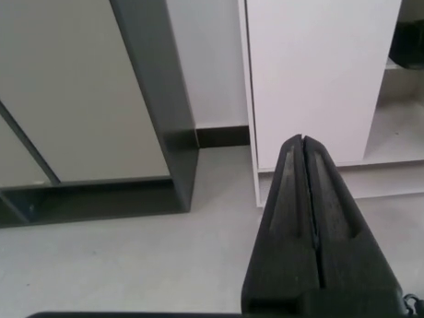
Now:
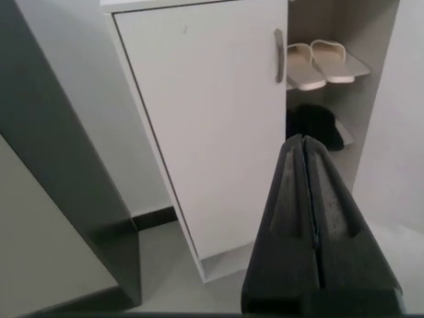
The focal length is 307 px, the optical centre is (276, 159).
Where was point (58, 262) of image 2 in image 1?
[115, 119]
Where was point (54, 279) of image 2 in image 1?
[109, 143]
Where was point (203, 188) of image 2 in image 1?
[285, 59]
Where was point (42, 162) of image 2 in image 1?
out of view
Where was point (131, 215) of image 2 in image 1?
[196, 126]
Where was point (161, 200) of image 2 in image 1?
[229, 117]
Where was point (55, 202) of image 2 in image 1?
[122, 25]
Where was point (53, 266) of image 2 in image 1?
[109, 124]
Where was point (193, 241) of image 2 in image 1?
[258, 141]
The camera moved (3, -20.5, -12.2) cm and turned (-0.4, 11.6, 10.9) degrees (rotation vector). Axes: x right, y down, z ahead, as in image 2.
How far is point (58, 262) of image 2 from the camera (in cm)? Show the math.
Match in image 1: (115, 119)
Lens distortion: small
Without the rotation = (115, 119) rotated by (0.4, -11.6, -10.9) degrees = (19, 153)
Parallax in y = 153 - 262 = -109 px
Pixels from centre = 153 - 159 = -6 px
Depth = (focal length × move down - pixels from centre × move ahead) / parallax = (307 × (-20.5) - (-6) × (-12.2)) / (-109) = (-6293.5 - 73.2) / (-109) = -6366.7 / (-109) = 58.4 cm
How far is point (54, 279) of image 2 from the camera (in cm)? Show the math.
Match in image 1: (109, 143)
Lens distortion: small
Without the rotation = (109, 143) rotated by (0.4, -11.6, -10.9) degrees = (17, 181)
Parallax in y = 181 - 279 = -98 px
Pixels from centre = 181 - 159 = 22 px
Depth = (focal length × move down - pixels from centre × move ahead) / parallax = (307 × (-20.5) - 22 × (-12.2)) / (-98) = (-6293.5 - (-268.4)) / (-98) = -6025.1 / (-98) = 61.5 cm
